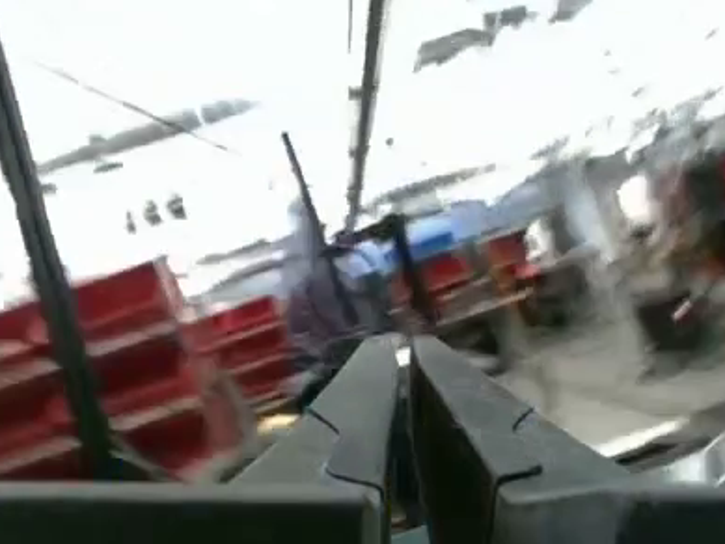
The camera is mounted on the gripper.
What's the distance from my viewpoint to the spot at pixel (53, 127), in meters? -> Roughly 3.597m from the viewpoint.
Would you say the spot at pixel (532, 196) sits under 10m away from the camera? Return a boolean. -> true
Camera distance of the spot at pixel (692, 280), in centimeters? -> That's 368.4cm.
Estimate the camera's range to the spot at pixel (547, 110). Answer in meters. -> Maybe 4.014m.
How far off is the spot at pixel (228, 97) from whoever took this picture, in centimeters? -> About 389.9cm.
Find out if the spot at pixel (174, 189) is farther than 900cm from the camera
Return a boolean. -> false
